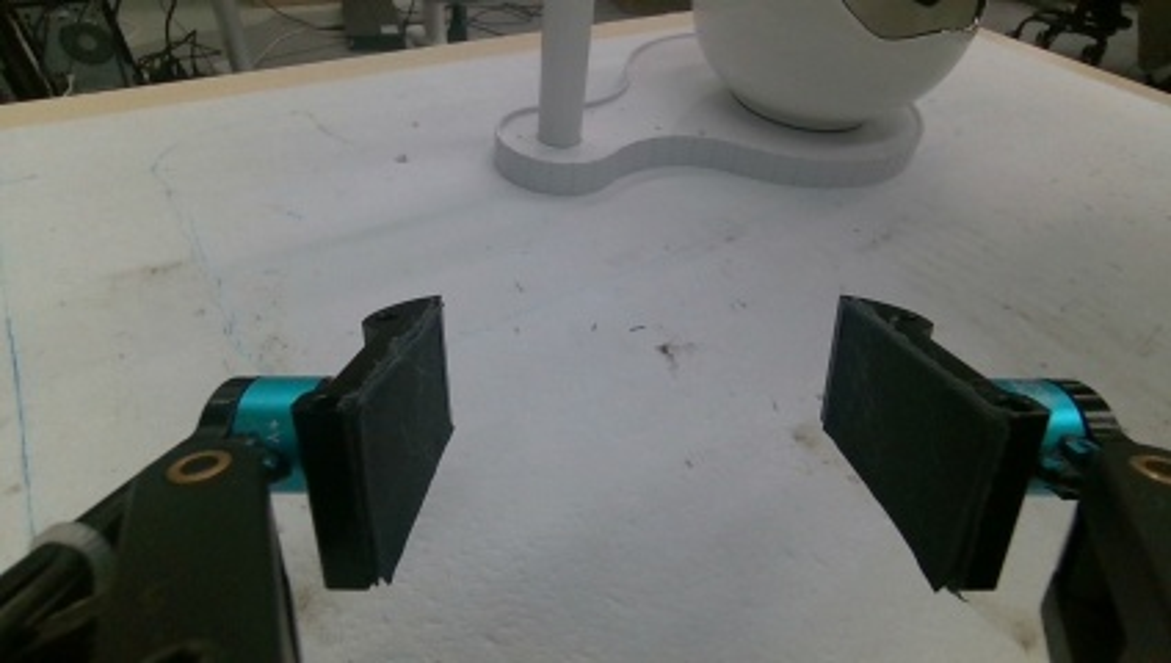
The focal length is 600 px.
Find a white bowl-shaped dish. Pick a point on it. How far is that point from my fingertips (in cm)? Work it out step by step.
Where the fingertips would meet: at (636, 371), depth ≈ 11.4 cm
White bowl-shaped dish: at (824, 62), depth ≈ 26.1 cm
Ahead = object depth - fingertip depth = 26.1 - 11.4 = 14.7 cm
Right of the fingertips ≈ 9.5 cm
Down from the fingertips ≈ -12.6 cm
Straight-line distance = sqrt(ahead^2 + right^2 + down^2) = sqrt(14.7^2 + 9.5^2 + (-12.6)^2) = 21.6 cm
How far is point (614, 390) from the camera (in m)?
0.19
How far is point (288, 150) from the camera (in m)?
0.27
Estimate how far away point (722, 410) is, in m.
0.19
